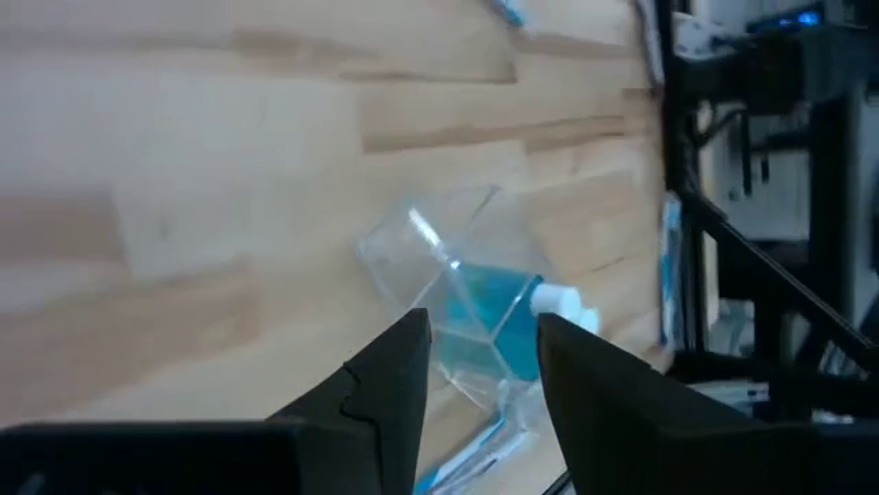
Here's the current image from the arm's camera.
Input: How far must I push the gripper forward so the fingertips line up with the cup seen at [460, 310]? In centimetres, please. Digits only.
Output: 16.7
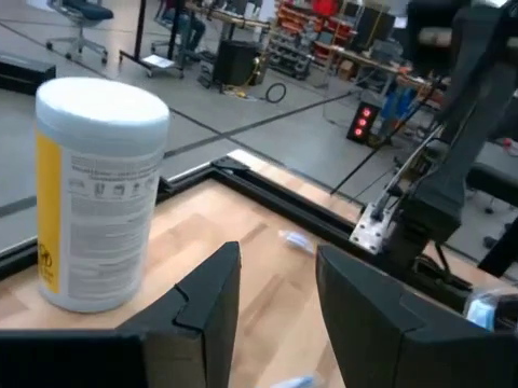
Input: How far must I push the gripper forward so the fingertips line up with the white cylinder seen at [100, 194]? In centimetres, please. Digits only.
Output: 17.1
